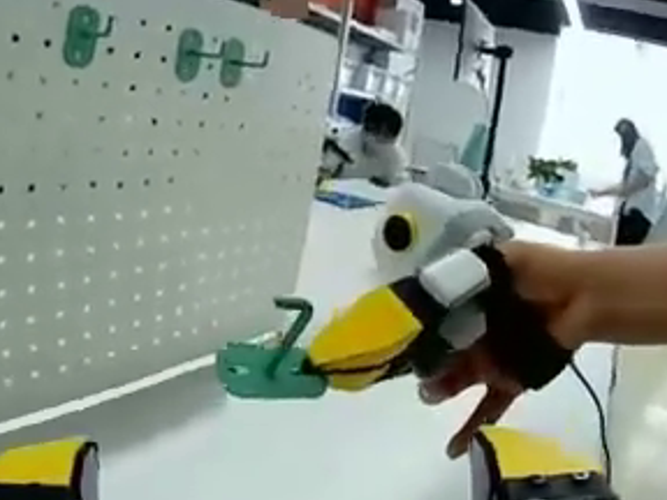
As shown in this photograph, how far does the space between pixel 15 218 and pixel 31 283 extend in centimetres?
5.4

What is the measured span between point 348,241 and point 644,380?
239.9cm

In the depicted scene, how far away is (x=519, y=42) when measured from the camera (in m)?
5.202

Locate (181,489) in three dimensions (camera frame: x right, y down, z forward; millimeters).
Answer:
(-110, 185, 330)

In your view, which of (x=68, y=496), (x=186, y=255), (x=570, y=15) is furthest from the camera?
(x=570, y=15)

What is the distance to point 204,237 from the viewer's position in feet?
1.494

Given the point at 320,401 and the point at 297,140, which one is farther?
the point at 297,140

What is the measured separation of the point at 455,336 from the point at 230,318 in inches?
13.80

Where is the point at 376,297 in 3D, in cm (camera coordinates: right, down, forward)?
(1.8, 2.0, 20.3)

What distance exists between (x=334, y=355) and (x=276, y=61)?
36.4 cm

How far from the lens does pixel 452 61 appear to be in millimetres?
5228

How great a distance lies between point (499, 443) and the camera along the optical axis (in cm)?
10.1

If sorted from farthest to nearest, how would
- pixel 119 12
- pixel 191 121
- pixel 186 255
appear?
pixel 186 255, pixel 191 121, pixel 119 12

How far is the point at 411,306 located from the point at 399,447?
0.285m

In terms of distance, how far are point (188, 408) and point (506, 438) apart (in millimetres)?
386

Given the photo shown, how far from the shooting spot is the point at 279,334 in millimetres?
620

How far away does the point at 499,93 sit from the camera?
2.045m

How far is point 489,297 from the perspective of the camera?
0.248 m

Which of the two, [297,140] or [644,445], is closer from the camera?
[297,140]

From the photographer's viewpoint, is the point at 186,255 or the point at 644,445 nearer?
the point at 186,255

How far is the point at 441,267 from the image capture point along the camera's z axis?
0.221 metres

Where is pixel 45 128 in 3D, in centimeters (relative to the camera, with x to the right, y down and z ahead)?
(-19.7, -8.2, 28.8)

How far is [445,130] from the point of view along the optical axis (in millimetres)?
5308
